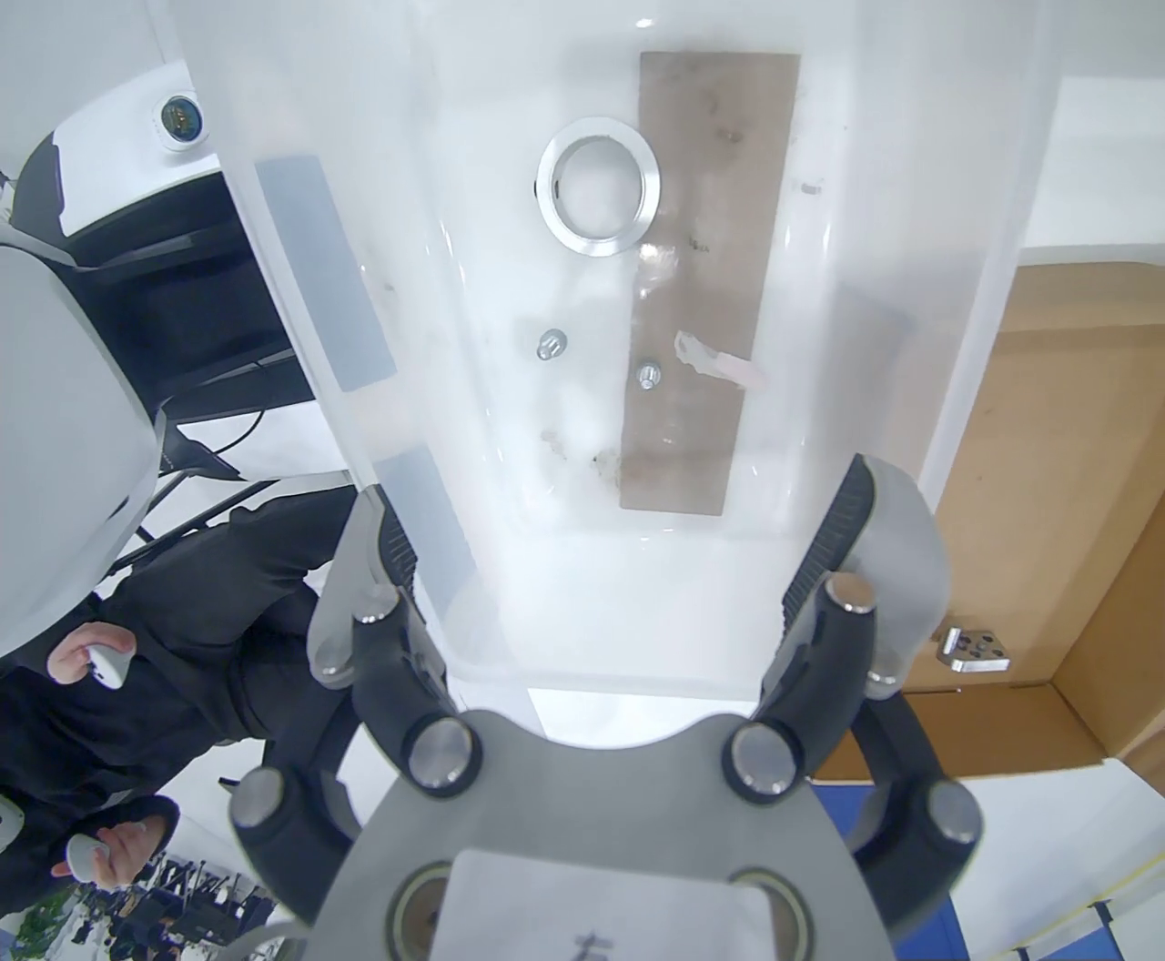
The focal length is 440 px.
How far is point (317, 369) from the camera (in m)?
0.13
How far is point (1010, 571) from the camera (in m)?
0.26
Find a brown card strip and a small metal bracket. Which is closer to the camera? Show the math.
Brown card strip: pixel (714, 115), depth ≈ 16.6 cm
Small metal bracket: pixel (968, 652), depth ≈ 28.2 cm
Compare the depths: 16.6 < 28.2
Answer: brown card strip
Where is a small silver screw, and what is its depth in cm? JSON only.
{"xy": [552, 341], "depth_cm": 21.9}
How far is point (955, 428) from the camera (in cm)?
12.4
